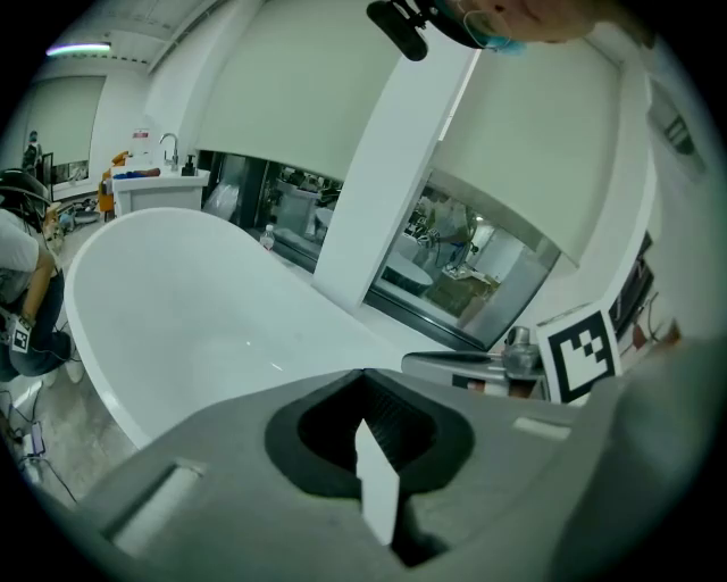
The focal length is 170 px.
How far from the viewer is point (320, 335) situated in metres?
0.649

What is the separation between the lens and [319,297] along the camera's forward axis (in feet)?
2.036

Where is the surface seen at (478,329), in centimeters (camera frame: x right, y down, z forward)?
(74.7, 26.2, 98.7)

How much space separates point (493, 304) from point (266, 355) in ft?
4.298

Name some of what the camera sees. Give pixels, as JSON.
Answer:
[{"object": "bathtub", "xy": [172, 301]}, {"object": "glass partition", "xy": [454, 256]}]

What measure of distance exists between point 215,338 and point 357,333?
72.5 centimetres

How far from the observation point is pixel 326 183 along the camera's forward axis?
0.957 m

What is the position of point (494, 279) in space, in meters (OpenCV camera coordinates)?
(0.788, -0.062, 0.894)

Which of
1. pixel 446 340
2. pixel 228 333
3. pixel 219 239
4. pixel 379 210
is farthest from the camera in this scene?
pixel 446 340

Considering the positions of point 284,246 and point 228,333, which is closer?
point 228,333

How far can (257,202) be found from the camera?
0.996m

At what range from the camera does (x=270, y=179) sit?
95.7 cm

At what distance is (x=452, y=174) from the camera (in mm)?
522

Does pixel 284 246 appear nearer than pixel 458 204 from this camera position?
No

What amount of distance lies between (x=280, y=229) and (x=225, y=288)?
65.1 centimetres

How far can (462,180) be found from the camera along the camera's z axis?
0.519 metres

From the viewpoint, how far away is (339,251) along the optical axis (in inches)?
23.84

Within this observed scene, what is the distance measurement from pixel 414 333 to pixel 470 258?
1.817 feet
